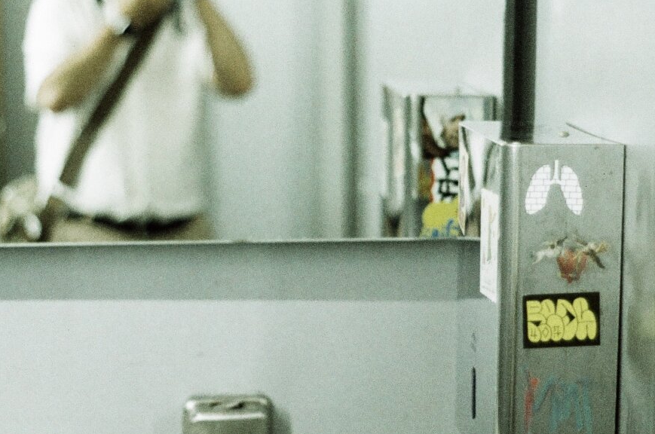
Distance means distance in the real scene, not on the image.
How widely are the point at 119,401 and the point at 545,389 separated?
18.5 inches

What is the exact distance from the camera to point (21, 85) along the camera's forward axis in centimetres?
117

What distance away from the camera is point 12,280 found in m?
1.22

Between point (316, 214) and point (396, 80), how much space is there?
0.16 m

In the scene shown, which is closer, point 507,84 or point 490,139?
point 490,139

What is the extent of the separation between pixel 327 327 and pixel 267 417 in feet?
0.36

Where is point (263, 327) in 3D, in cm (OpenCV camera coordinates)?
(-7, 11, 124)

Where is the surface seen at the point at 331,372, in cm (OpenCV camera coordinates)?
(0, 16, 125)

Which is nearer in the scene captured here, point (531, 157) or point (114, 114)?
point (531, 157)

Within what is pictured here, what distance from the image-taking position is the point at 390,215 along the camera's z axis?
122cm

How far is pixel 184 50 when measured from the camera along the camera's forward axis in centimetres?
118

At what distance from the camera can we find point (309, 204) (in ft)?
3.95

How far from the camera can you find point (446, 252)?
4.05ft

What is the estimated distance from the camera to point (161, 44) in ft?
3.87

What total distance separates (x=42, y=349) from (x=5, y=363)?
1.6 inches

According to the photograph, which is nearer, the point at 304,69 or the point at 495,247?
the point at 495,247

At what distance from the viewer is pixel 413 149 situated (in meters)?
1.21

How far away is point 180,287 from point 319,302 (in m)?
0.14

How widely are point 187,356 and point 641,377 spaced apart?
0.48m

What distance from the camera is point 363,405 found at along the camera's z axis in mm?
1252

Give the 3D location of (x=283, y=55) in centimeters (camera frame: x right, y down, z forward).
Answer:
(-4, -16, 118)
